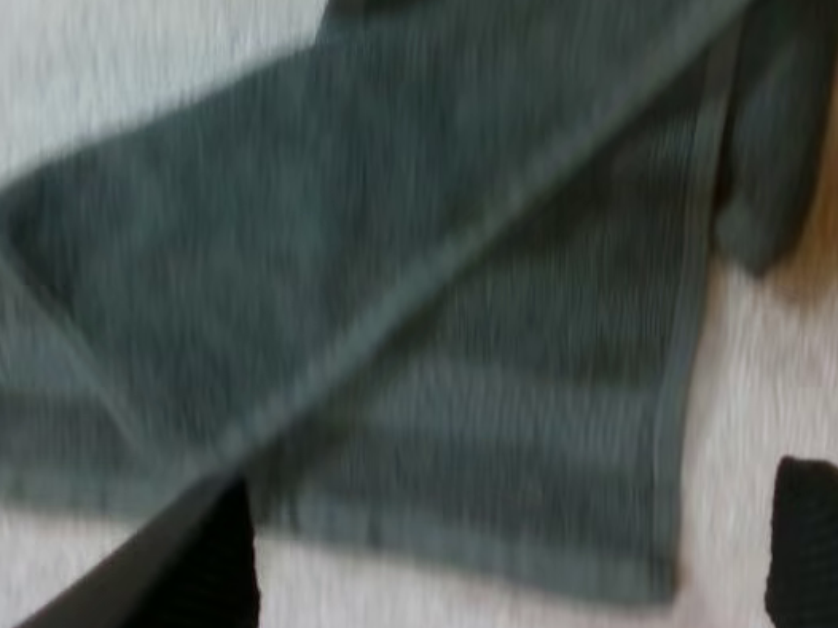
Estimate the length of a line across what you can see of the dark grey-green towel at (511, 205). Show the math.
Real span ≈ 24.6 cm
Opposite edges: (113, 138), (783, 251)
Apparent span = √((783 − 113)² + (251 − 138)²) = 679 px
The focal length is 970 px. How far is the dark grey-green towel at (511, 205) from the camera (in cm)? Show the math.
Distance = focal length × real span ÷ apparent span = 970 × 24.6 ÷ 679 = 35.1 cm
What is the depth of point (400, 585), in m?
0.329
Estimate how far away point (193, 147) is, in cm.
36.1
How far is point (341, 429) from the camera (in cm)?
33.9
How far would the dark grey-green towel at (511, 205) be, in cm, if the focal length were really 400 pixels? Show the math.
Distance = focal length × real span ÷ apparent span = 400 × 24.6 ÷ 679 = 14.5 cm
